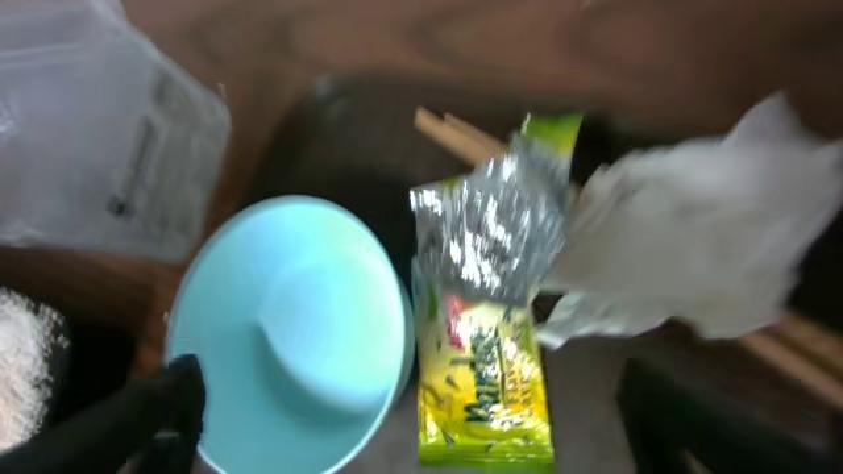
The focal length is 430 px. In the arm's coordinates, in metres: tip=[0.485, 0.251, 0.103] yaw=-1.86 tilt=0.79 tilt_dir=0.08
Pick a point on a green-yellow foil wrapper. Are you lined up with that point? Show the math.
Green-yellow foil wrapper: pixel (481, 356)
Where the gripper would land if it went straight down: (498, 380)
Error right in the image ≈ -0.007 m
Error up in the image ≈ 0.010 m
Image right, in the arm's axes = (cos(yaw), sin(yaw)) = (cos(-1.86), sin(-1.86)) = (-0.285, -0.958)
Image up, in the arm's axes = (-sin(yaw), cos(yaw)) = (0.958, -0.285)
Move = error right × image right + error up × image up = -0.007 × (-0.285, -0.958) + 0.010 × (0.958, -0.285) = (0.012, 0.004) m
New position = tip + move = (0.485, 0.251) + (0.012, 0.004) = (0.497, 0.255) m
Length of the move = √(0.012² + 0.004²) = 0.013 m
Lined up (within 0.02 m)? 0.013 < 0.02, so yes
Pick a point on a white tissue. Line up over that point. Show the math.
White tissue: pixel (698, 250)
Where the gripper would land if it went straight down: (498, 380)
Error right in the image ≈ 0.076 m
Error up in the image ≈ 0.045 m
Image right, in the arm's axes = (cos(yaw), sin(yaw)) = (cos(-1.86), sin(-1.86)) = (-0.285, -0.958)
Image up, in the arm's axes = (-sin(yaw), cos(yaw)) = (0.958, -0.285)
Move = error right × image right + error up × image up = 0.076 × (-0.285, -0.958) + 0.045 × (0.958, -0.285) = (0.021, -0.086) m
New position = tip + move = (0.485, 0.251) + (0.021, -0.086) = (0.506, 0.165) m
Length of the move = √(0.021² + (-0.086)²) = 0.089 m
Lined up before moving (within 0.02 m)? 0.089 ≥ 0.02, so no
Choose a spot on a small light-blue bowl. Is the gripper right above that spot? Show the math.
Small light-blue bowl: pixel (291, 331)
Where the gripper would land if it went straight down: (498, 380)
Error right in the image ≈ -0.109 m
Error up in the image ≈ 0.024 m
Image right, in the arm's axes = (cos(yaw), sin(yaw)) = (cos(-1.86), sin(-1.86)) = (-0.285, -0.958)
Image up, in the arm's axes = (-sin(yaw), cos(yaw)) = (0.958, -0.285)
Move = error right × image right + error up × image up = -0.109 × (-0.285, -0.958) + 0.024 × (0.958, -0.285) = (0.054, 0.098) m
New position = tip + move = (0.485, 0.251) + (0.054, 0.098) = (0.539, 0.349) m
Length of the move = √(0.054² + 0.098²) = 0.112 m
Lined up (within 0.02 m)? 0.112 ≥ 0.02, so no
